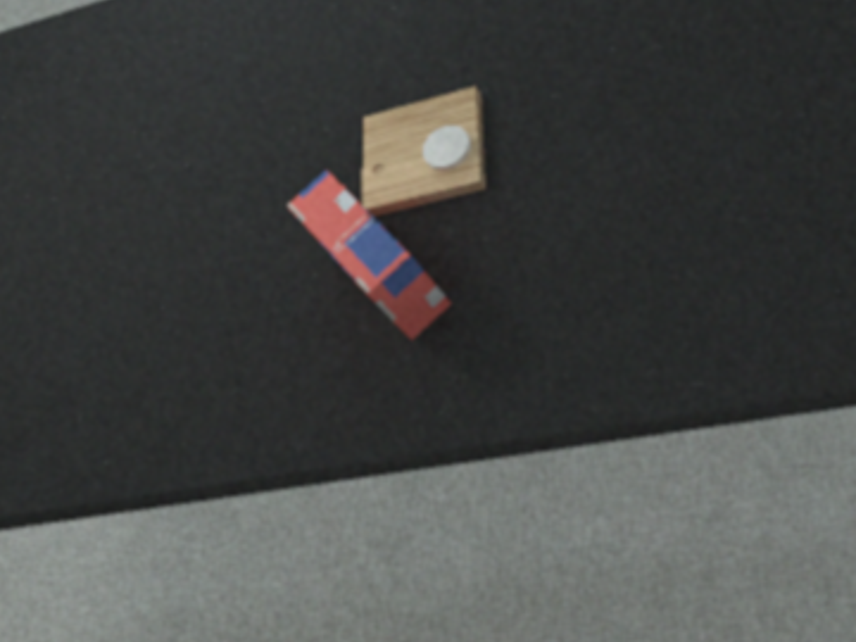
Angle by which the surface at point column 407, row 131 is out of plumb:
90°
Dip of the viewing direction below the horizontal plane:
54°
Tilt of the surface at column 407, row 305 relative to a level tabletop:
90°
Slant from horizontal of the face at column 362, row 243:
0°
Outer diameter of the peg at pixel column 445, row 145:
4 centimeters
